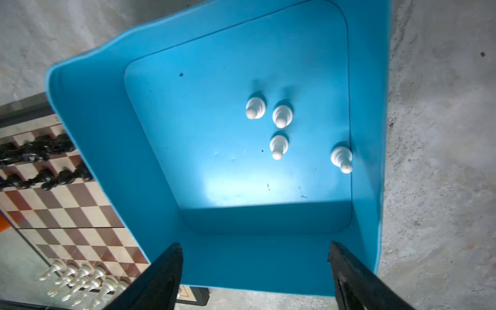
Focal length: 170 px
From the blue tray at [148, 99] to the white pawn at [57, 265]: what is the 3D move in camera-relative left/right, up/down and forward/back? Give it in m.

left 0.229, then down 0.217, then forward 0.131

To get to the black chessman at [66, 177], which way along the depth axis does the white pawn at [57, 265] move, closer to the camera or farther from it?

closer

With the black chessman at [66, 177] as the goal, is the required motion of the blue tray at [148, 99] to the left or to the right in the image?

left

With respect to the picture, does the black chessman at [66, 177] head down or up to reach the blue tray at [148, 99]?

up

